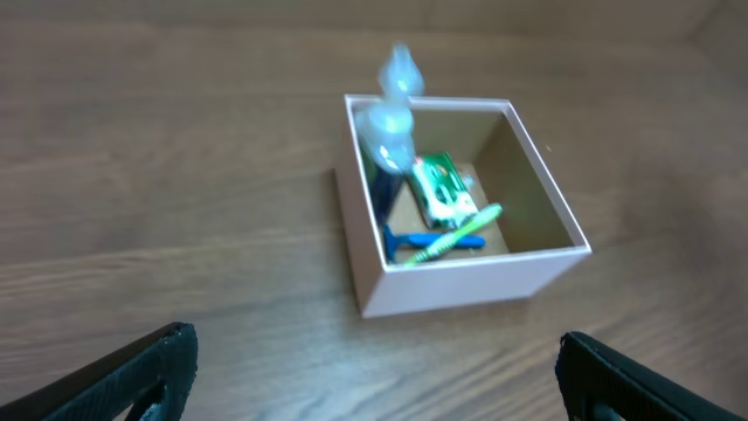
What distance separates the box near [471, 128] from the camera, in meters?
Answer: 0.431 meters
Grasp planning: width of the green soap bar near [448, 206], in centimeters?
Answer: 5.8 centimeters
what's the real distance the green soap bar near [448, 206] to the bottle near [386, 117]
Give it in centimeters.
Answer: 13.6 centimeters
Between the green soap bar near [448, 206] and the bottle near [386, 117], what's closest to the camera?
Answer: the bottle
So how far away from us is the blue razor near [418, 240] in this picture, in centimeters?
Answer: 39.3 centimeters
